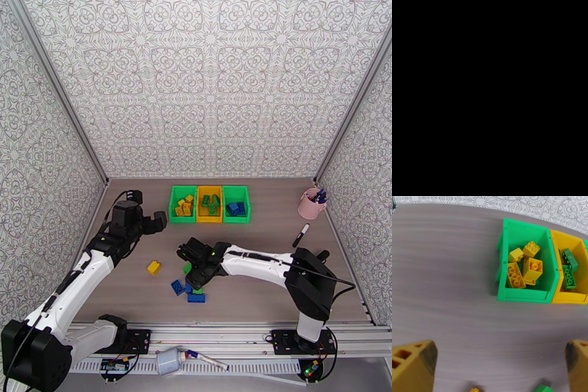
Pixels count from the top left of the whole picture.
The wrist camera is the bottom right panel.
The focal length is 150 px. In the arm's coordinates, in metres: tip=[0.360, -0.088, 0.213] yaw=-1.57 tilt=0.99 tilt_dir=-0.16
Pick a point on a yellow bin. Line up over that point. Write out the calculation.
Yellow bin: pixel (579, 298)
Where the gripper would land: (474, 351)
Offset right in the picture ≈ 0.244 m
Offset up in the picture ≈ 0.110 m
Picture right, in the arm's axes = (cos(yaw), sin(yaw)) = (cos(-1.57), sin(-1.57)) = (0.001, -1.000)
Picture up, in the arm's axes = (-sin(yaw), cos(yaw)) = (1.000, 0.001)
Move = offset right × picture right + offset up × picture up = 0.244 × (0.001, -1.000) + 0.110 × (1.000, 0.001) = (0.110, -0.244) m
New position = tip + move = (0.360, -0.088) + (0.110, -0.244) = (0.470, -0.332) m
Distance to move = √(0.110² + (-0.244)²) = 0.268 m
Already lined up (within 0.02 m)? 0.268 ≥ 0.02, so no
